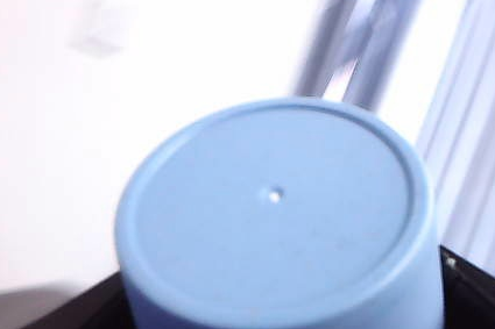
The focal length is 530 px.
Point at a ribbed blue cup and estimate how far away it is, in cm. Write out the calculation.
Location: (276, 264)
Opposite edges: (120, 267), (442, 267)
Span in the image = 442 - 120 = 322 px
Real span ≈ 5.5 cm
Depth = focal length · real span / span in the image = 530 · 5.5 / 322 = 9.1 cm
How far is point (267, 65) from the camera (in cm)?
119.9
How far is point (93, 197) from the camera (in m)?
0.928
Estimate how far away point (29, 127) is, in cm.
76.5
